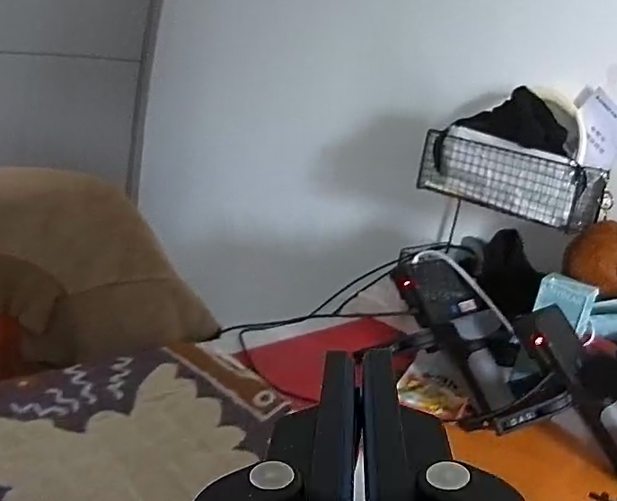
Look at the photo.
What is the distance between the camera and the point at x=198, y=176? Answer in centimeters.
Roughly 154.3 centimeters from the viewpoint.

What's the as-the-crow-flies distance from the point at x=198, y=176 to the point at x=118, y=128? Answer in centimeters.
Just about 41.9 centimeters.

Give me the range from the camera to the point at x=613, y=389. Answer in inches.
7.6 inches.

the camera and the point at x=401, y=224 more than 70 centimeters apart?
yep

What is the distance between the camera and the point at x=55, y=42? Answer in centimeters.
It's 146.9 centimeters away.

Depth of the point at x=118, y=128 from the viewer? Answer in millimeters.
I'd estimate 1732 millimeters.

